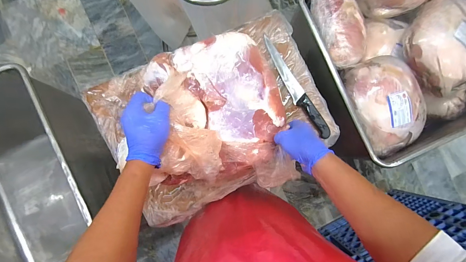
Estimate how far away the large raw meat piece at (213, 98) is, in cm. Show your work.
Edge pixels: (213, 36), (213, 179)
Real size: about 29.4 cm
Size in the image = 179 - 36 = 143 px
Focal length: about 240 px
Depth = focal length * real size / size in the image = 240 * 29.4 / 143 = 49.3 cm
